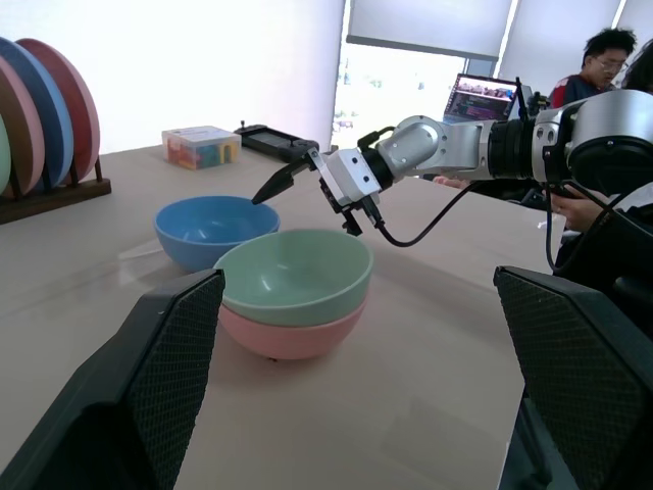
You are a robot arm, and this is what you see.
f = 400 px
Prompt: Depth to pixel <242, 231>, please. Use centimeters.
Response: Roughly 47.8 cm

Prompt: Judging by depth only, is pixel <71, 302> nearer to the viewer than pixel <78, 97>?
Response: Yes

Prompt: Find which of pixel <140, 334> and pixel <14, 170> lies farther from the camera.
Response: Pixel <14, 170>

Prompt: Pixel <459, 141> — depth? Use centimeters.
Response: Roughly 40.0 cm

